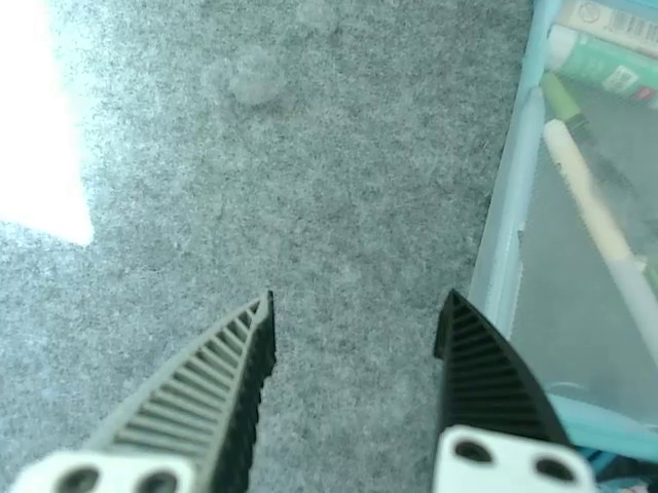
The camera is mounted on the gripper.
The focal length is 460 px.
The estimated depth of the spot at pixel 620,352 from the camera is twenty-two centimetres.
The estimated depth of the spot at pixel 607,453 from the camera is twenty-one centimetres.
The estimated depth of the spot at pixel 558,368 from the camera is twenty-one centimetres.
